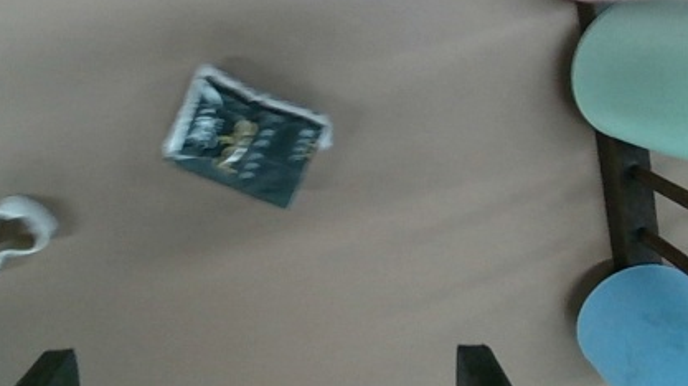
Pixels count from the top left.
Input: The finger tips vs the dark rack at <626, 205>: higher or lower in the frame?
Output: Lower
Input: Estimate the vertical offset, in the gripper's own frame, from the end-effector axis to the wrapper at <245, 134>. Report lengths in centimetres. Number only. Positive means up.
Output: 3
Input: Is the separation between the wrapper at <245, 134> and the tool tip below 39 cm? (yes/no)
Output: Yes
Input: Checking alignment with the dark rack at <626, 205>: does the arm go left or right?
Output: right
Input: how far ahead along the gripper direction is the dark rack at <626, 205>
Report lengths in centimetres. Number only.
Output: 20
